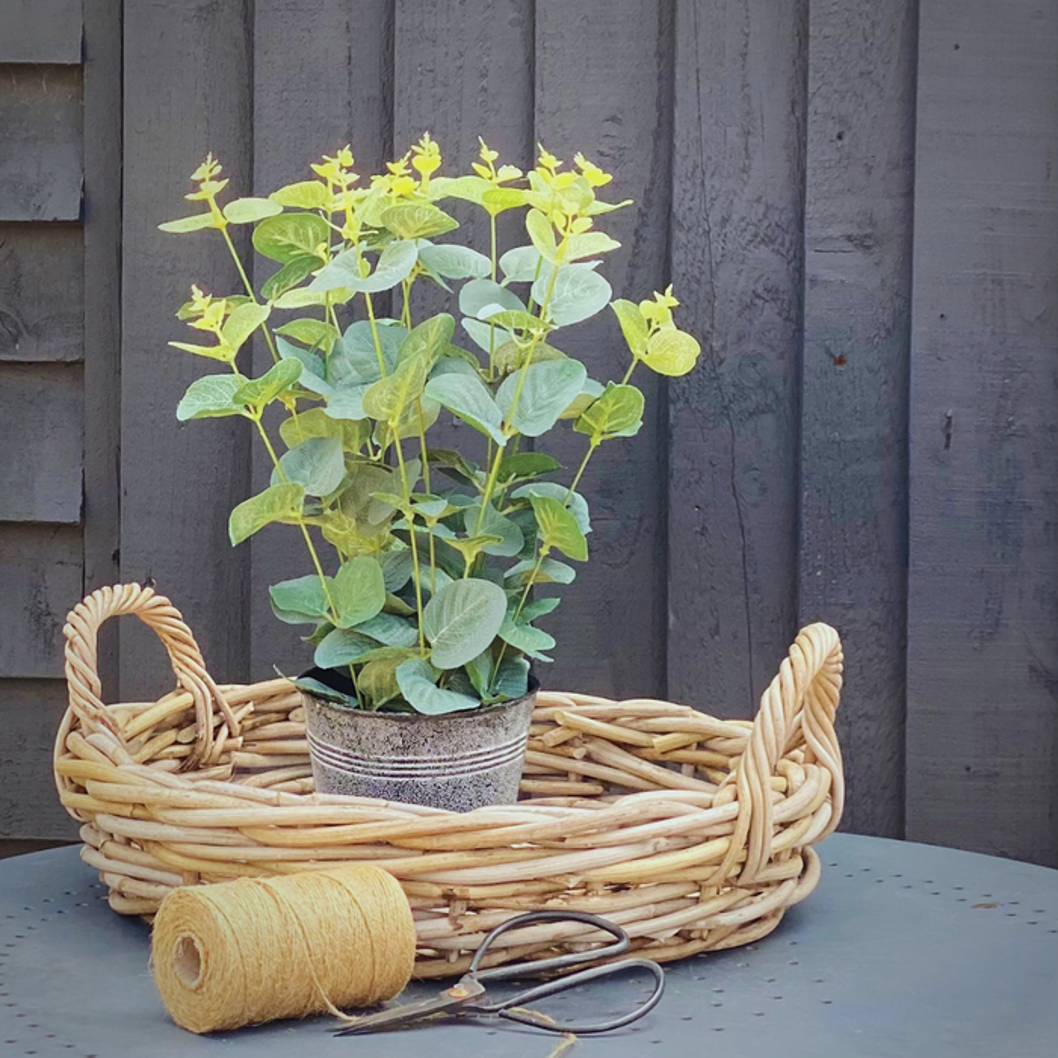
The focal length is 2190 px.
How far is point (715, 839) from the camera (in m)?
1.281
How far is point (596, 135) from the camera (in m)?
1.748
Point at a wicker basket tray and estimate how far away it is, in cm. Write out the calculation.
Position in the image: (460, 875)
Edges: (55, 767), (835, 827)
Span in the image = sqrt((835 - 55)**2 + (827 - 767)**2) = 782 px
Actual span ~ 46.5 cm
Distance from the camera = focal length * actual span / span in the image = 2190 * 46.5 / 782 = 130.2 cm
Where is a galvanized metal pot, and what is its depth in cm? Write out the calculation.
Position in the image: (420, 754)
Edges: (309, 748), (523, 757)
Span in the image = sqrt((523 - 309)**2 + (757 - 748)**2) = 214 px
Actual span ~ 13.3 cm
Distance from the camera = focal length * actual span / span in the image = 2190 * 13.3 / 214 = 136.1 cm
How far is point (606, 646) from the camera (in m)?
1.783
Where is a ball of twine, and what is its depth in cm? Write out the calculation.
Position in the image: (281, 946)
Edges: (154, 968), (411, 925)
Span in the image = sqrt((411 - 154)**2 + (968 - 925)**2) = 261 px
Actual span ~ 14.1 cm
Distance from the camera = focal length * actual span / span in the image = 2190 * 14.1 / 261 = 118.3 cm
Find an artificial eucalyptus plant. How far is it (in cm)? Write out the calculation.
Position in the image: (398, 384)
Edges: (411, 148), (434, 711)
Span in the image = sqrt((434 - 411)**2 + (711 - 148)**2) = 563 px
Actual span ~ 34.9 cm
Distance from the camera = focal length * actual span / span in the image = 2190 * 34.9 / 563 = 135.8 cm
